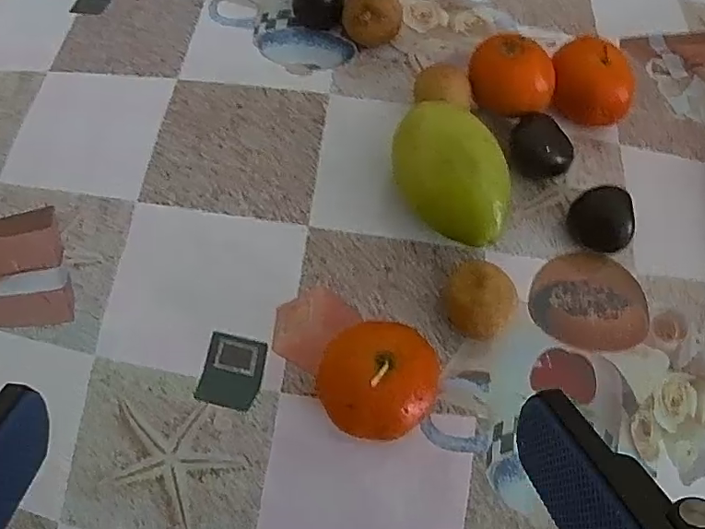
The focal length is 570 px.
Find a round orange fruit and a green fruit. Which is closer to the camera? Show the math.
Round orange fruit: pixel (378, 370), depth ≈ 15.4 cm
Green fruit: pixel (450, 170), depth ≈ 17.8 cm
Comparison: 15.4 < 17.8
Closer to the camera: round orange fruit
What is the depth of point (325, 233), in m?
0.205
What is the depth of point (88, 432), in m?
0.178
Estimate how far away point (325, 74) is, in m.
0.238
